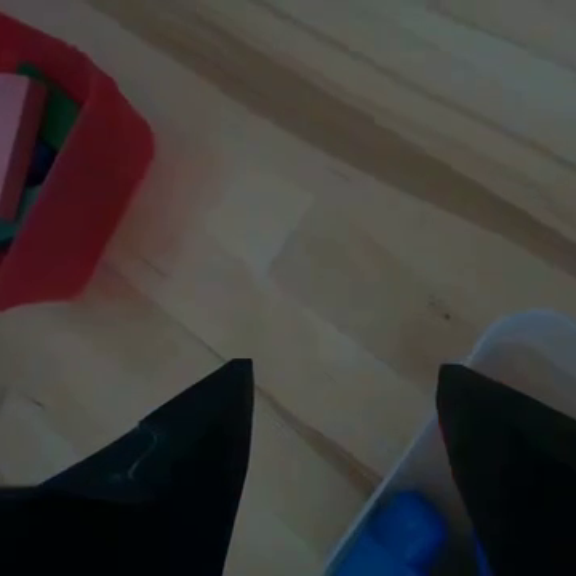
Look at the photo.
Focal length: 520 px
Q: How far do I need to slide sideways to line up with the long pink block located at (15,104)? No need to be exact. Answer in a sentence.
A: The horizontal offset in the image from the tool tip to the long pink block located at (15,104) is 0.16 meters to the left.
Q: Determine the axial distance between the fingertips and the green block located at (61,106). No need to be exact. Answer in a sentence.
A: Counting only the direction the gripper points, the green block located at (61,106) is ahead of the jaw tips by 0.20 meters.
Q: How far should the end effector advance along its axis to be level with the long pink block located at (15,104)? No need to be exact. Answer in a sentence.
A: The gripper's remaining advance to be level with the long pink block located at (15,104) is 0.19 meters.
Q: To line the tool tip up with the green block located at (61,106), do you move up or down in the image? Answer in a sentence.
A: To face the green block located at (61,106) head-on, the arm should shift in its camera frame up.
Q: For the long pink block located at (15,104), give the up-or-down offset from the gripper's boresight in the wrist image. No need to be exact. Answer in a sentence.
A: In the wrist camera image, the vertical offset of the long pink block located at (15,104) from the gripper's pointing line is 0.05 meters up.
